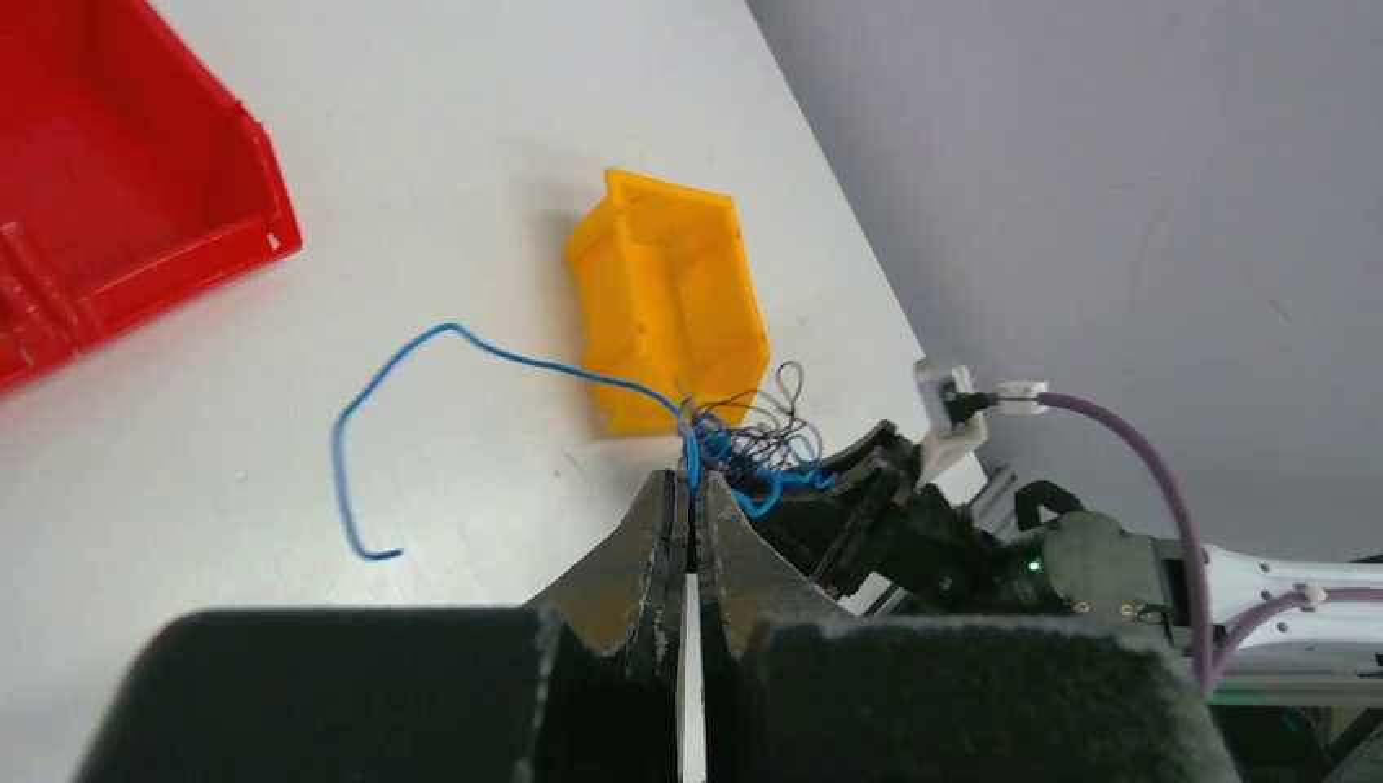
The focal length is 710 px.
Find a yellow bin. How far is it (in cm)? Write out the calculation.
Pixel: (654, 245)
Opposite edges: (579, 298), (747, 272)
Size in pixels = √((747 − 579)² + (298 − 272)²) = 170 px
Real size ≈ 13.0 cm
Distance from the camera = focal length × real size / size in pixels = 710 × 13.0 / 170 = 54.3 cm
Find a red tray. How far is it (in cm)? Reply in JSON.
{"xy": [145, 211], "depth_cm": 37.5}
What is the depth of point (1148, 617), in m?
0.340
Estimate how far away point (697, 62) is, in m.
0.714
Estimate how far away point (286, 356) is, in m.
0.397
